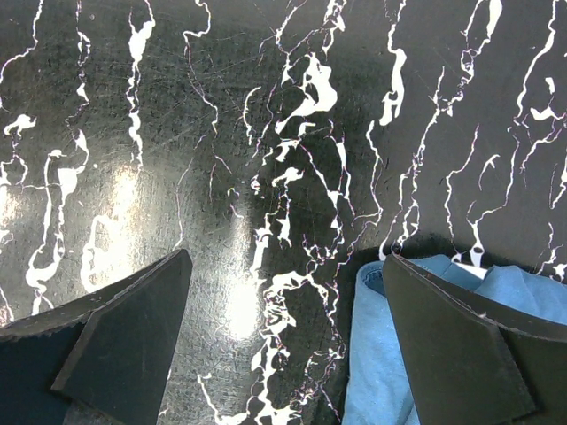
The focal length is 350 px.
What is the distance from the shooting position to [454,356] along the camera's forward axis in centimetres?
8.5

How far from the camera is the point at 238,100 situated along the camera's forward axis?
240 mm

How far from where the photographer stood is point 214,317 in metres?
0.26

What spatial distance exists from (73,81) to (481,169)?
0.966 feet

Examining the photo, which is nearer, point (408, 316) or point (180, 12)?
point (408, 316)

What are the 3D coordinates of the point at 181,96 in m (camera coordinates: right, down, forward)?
(-0.073, -0.083, 0.239)

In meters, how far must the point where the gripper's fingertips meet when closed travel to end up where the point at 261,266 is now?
0.11

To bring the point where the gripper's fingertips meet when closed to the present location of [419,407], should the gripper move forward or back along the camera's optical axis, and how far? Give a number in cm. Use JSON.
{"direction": "back", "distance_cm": 4.1}

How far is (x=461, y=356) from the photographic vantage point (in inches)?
3.24

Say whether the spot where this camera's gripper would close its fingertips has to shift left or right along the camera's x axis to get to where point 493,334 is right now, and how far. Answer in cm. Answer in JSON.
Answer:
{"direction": "right", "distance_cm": 4.4}

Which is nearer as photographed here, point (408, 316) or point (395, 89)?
point (408, 316)

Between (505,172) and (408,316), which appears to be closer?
(408,316)

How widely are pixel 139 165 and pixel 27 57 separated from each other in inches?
4.03

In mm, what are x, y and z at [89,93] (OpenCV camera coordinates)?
(-136, -85, 238)

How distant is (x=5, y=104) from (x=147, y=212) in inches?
4.76

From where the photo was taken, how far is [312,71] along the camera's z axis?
23.9 centimetres

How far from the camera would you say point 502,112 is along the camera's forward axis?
24.5 cm

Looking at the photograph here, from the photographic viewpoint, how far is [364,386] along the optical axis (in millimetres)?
229

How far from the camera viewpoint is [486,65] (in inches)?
9.47

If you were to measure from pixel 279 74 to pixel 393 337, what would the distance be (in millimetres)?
189

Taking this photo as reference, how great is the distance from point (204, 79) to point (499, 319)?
22.5 centimetres

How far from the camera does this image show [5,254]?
0.25 meters

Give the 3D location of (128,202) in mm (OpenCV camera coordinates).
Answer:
(-114, -10, 248)

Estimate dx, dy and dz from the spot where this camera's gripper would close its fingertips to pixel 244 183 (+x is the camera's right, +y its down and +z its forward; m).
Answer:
(-0.029, -0.043, 0.099)

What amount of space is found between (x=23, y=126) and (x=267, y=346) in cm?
23.6
